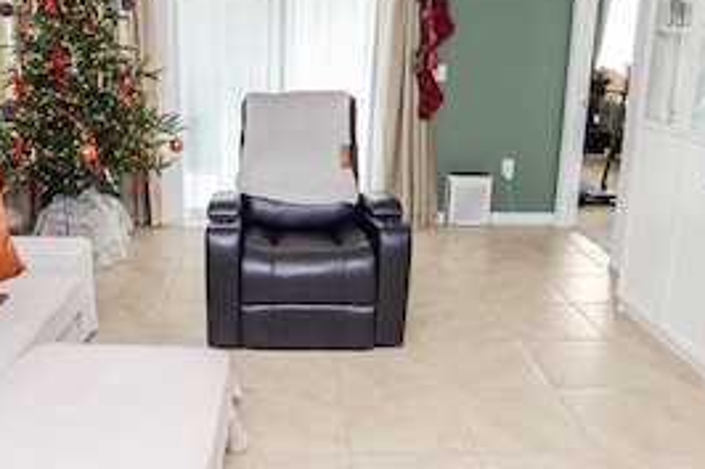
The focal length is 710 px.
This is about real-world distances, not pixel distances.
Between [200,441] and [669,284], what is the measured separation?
2.44 meters

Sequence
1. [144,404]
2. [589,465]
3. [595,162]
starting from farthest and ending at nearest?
[595,162], [589,465], [144,404]

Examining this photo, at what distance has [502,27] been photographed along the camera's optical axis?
4970mm

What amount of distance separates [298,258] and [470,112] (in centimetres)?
250

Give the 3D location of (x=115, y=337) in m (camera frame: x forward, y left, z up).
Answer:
(3.19, 1.09, -0.46)

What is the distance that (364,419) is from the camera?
106 inches

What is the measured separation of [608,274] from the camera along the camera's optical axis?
4.43 m

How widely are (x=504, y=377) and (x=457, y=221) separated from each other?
2.23m

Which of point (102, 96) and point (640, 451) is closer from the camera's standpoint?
point (640, 451)

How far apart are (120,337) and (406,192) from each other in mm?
2505

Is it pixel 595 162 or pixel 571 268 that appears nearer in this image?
pixel 571 268

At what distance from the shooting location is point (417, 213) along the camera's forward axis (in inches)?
204

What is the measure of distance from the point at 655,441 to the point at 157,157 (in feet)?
9.59

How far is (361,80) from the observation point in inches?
196

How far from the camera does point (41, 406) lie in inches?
72.5

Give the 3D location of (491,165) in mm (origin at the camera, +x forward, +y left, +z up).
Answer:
(5259, -964, 523)

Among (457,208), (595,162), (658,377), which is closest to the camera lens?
(658,377)

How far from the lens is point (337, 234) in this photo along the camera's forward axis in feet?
11.2

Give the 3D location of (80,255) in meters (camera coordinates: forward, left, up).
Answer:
(2.89, 1.15, -0.08)

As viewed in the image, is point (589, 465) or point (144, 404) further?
point (589, 465)

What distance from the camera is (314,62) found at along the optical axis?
16.0 ft

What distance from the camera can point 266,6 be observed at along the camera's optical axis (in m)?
4.70

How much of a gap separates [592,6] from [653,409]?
299 centimetres
